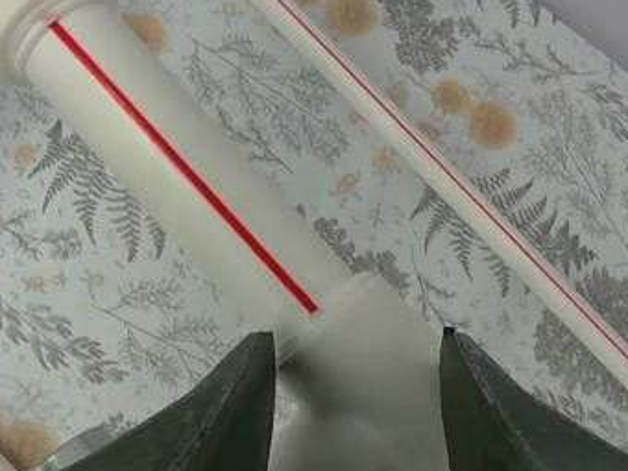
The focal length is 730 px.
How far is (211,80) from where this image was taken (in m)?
0.57

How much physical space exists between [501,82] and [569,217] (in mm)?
126

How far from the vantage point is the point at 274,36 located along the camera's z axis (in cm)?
58.6

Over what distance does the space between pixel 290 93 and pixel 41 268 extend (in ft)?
0.75

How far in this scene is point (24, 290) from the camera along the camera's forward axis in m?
0.53

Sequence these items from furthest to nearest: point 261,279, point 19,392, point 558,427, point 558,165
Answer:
point 558,165, point 19,392, point 261,279, point 558,427

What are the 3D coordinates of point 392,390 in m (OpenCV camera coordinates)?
(0.016, 0.031, 0.143)

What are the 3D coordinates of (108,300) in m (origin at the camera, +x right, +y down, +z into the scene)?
(-0.148, 0.047, 0.533)

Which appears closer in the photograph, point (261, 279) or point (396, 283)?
point (261, 279)

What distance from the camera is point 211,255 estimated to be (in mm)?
154

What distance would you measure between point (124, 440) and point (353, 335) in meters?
0.06

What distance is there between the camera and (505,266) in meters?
0.57

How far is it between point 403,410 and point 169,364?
16.09 inches

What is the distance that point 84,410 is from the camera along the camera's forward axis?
51.6 cm

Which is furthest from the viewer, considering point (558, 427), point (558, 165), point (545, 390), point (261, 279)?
point (558, 165)

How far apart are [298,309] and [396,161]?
0.44 meters

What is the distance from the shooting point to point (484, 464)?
0.303 ft

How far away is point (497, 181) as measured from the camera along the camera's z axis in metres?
0.58

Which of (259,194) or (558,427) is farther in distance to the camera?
(259,194)

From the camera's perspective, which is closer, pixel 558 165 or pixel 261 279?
pixel 261 279

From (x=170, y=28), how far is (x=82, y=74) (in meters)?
0.45

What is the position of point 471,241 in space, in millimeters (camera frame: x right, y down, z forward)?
(126, 5, 569)

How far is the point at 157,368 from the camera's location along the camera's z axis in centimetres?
52.7
